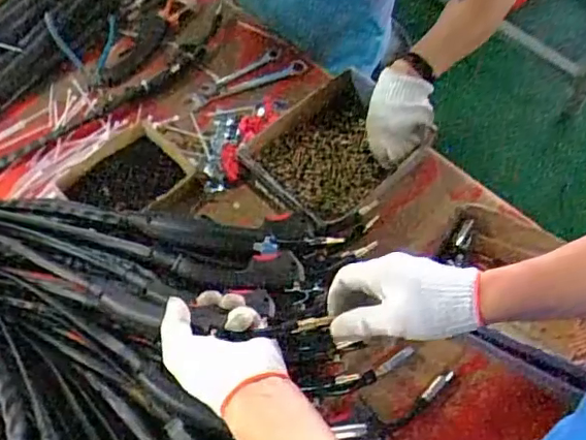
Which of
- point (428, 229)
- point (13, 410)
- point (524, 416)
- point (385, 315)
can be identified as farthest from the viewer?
point (428, 229)

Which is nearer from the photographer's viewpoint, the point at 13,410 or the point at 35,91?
the point at 13,410

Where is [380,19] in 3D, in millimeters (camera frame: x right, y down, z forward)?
(164, -377, 1133)

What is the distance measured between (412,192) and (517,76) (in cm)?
26.7

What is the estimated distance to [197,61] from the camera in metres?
1.063

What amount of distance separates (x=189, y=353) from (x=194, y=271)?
0.203 metres

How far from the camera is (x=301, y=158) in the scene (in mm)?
936

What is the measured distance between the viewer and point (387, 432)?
29.56 inches

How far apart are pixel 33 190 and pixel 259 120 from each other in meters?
0.359

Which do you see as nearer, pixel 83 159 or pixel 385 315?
pixel 385 315

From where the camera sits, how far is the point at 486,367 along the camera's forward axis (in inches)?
31.34

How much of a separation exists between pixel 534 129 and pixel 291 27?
470mm

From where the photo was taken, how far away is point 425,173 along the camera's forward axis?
3.089 ft

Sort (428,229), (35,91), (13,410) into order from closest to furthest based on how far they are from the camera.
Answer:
(13,410), (428,229), (35,91)

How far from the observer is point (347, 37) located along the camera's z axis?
3.734ft

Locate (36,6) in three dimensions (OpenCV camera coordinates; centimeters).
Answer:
(-43.0, -35.7, 101.1)

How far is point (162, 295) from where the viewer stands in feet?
2.416

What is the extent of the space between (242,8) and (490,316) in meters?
0.798

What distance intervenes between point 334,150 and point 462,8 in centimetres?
28.4

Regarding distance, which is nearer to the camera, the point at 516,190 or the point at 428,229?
the point at 428,229

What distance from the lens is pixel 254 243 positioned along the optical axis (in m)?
0.763

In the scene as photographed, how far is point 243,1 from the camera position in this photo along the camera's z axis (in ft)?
3.642

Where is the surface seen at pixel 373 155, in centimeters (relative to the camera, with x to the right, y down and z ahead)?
(12.9, -10.2, 95.7)
